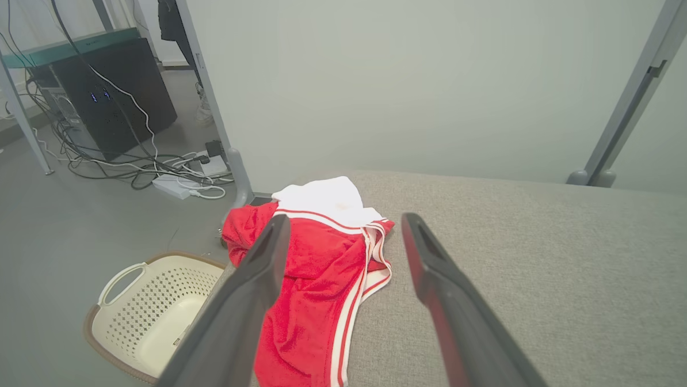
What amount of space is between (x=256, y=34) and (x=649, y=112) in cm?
87.7

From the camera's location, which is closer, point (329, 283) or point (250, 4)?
point (329, 283)

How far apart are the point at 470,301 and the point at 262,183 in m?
0.899

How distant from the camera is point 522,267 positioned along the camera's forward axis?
30.4 cm

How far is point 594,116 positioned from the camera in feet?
1.936

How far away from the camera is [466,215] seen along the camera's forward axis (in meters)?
0.384

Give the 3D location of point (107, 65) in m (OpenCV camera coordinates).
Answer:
(-1.077, -0.580, 1.262)

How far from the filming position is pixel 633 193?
41.5cm

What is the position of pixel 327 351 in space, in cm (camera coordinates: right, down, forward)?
(-1.4, 13.3, 24.5)

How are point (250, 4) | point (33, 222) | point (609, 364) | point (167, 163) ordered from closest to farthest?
point (609, 364), point (250, 4), point (33, 222), point (167, 163)

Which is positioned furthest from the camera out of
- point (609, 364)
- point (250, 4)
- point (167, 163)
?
point (167, 163)

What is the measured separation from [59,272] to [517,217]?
3.969 ft

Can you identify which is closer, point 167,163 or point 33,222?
point 33,222

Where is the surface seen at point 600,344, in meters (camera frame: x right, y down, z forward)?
(0.222, 0.130, 0.235)

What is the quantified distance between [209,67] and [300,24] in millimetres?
266

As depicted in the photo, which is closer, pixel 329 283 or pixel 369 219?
pixel 329 283

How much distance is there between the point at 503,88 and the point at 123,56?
1.656 m

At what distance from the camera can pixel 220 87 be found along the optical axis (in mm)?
730

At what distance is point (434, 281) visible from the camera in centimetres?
7.5

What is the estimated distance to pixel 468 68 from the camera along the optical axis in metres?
0.589

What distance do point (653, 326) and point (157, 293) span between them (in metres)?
0.839

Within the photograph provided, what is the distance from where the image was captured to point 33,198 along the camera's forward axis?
115.3 centimetres

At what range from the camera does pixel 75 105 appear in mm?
1149
